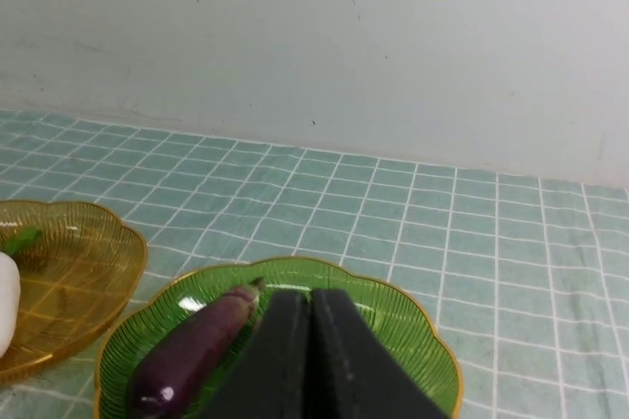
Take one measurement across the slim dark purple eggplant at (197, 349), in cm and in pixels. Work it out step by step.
Real size ≈ 4.1 cm
Opposite edges: (172, 330), (217, 365)
Size in pixels = √((217 − 172)² + (365 − 330)²) = 57 px
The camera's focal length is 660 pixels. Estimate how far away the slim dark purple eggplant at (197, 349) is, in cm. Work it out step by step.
Depth = focal length × real size ÷ size in pixels = 660 × 4.1 ÷ 57 = 47.5 cm
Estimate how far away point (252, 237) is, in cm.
67.4
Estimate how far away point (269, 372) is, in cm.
8.6
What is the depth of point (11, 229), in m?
0.63
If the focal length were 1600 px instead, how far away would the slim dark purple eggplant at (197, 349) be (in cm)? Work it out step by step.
Depth = focal length × real size ÷ size in pixels = 1600 × 4.1 ÷ 57 = 115.1 cm
